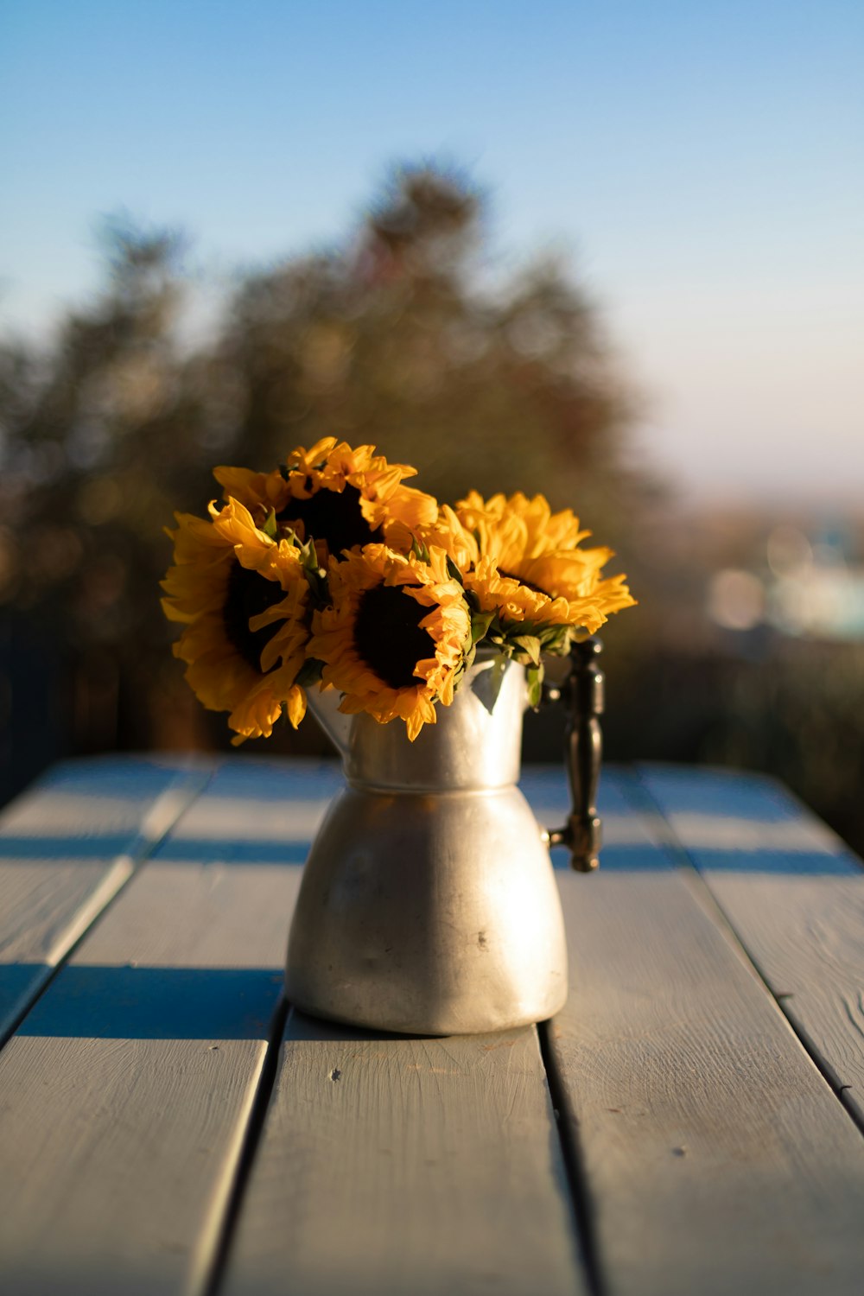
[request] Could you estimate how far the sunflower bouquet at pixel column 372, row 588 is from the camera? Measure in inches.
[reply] 36.7 inches.
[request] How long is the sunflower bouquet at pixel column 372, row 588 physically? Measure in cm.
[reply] 24.5 centimetres.
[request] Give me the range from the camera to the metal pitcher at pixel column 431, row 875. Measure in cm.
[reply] 96.8 centimetres.
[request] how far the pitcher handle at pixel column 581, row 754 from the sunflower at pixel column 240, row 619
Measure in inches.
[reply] 8.9 inches.
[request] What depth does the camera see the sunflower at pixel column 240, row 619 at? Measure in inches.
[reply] 38.4 inches.
